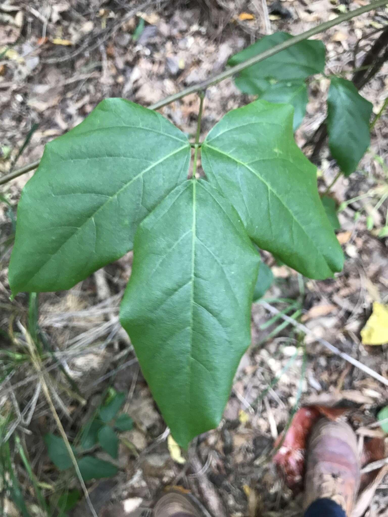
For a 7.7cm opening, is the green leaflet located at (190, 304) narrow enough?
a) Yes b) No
a) Yes
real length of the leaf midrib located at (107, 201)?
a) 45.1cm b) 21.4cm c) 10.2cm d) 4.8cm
c) 10.2cm
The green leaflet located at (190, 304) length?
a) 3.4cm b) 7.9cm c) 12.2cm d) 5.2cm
c) 12.2cm
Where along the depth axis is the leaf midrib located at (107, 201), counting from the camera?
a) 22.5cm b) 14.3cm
a) 22.5cm
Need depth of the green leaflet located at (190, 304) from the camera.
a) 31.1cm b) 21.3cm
b) 21.3cm
